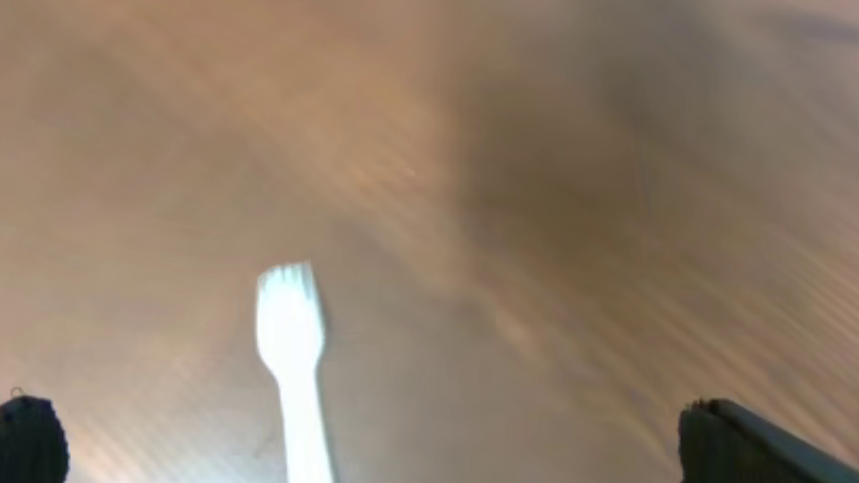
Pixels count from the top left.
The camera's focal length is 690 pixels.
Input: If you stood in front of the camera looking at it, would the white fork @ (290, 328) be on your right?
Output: yes
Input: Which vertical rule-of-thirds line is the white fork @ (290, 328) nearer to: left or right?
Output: left
